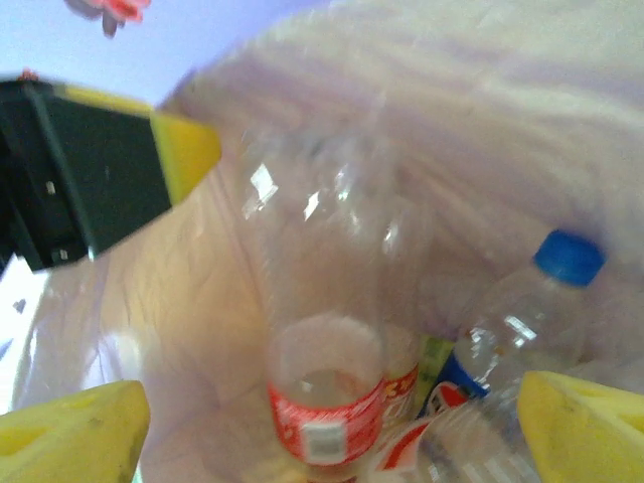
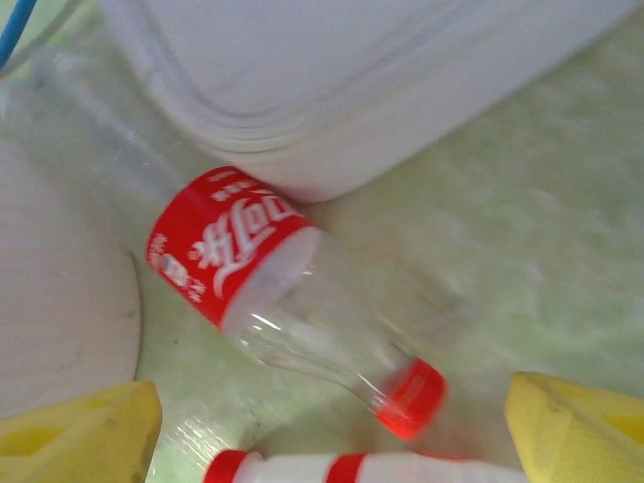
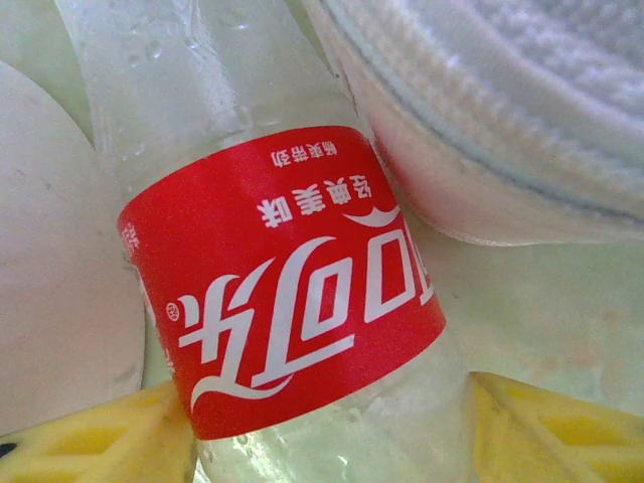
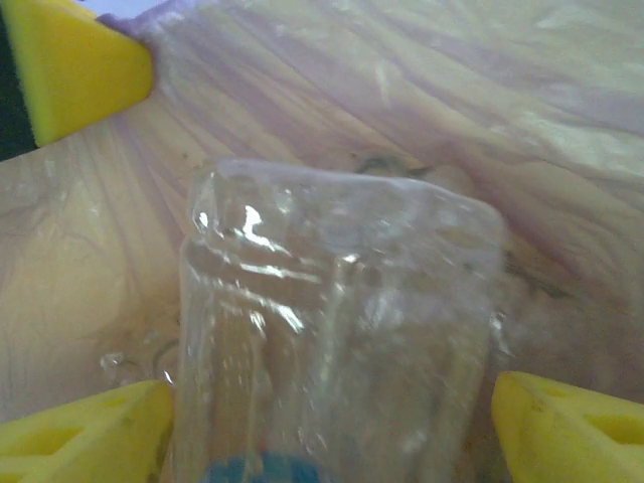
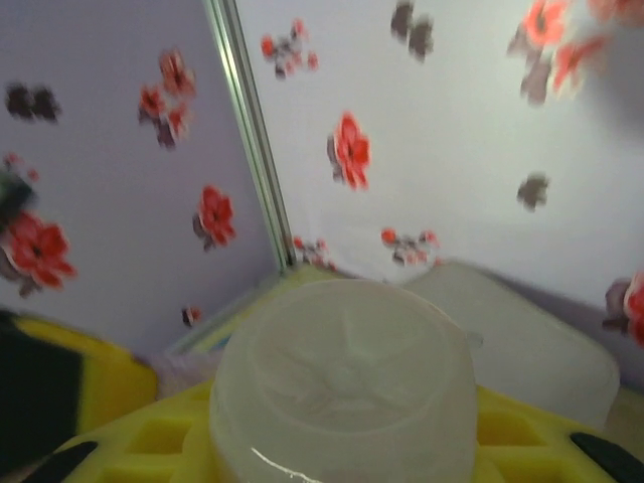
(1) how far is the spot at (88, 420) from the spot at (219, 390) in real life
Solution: 12.8 centimeters
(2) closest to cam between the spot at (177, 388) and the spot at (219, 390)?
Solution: the spot at (219, 390)
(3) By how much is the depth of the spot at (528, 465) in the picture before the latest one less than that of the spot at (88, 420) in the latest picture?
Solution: 7.8 centimeters
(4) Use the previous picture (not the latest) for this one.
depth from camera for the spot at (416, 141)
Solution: 11.9 centimeters
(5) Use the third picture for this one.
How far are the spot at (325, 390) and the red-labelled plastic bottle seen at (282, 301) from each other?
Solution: 1.6 centimeters
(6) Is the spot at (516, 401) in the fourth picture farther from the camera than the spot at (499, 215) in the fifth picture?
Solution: nope
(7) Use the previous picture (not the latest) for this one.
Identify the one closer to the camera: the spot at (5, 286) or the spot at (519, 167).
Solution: the spot at (519, 167)
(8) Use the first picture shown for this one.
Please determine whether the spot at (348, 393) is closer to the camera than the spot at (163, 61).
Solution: yep
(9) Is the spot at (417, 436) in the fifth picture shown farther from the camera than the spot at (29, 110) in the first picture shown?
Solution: nope
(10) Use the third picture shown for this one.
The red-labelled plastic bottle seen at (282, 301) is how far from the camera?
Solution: 6.5 centimeters
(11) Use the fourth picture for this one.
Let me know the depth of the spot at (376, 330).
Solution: 8.7 centimeters
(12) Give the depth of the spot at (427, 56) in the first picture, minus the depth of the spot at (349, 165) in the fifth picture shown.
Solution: -43.9 centimeters
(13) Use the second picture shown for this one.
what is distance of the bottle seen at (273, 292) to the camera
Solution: 15.2 centimeters
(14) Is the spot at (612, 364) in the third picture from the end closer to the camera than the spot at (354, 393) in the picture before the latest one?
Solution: nope
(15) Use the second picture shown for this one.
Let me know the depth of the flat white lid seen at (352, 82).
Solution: 11.2 centimeters
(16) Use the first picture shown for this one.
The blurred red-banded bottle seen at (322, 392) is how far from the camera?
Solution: 18.4 centimeters
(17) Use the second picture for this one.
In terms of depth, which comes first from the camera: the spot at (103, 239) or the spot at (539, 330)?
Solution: the spot at (539, 330)
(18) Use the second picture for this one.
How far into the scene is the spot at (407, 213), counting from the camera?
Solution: 19.5 centimeters
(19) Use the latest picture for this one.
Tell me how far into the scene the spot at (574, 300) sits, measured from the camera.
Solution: 47.1 centimeters
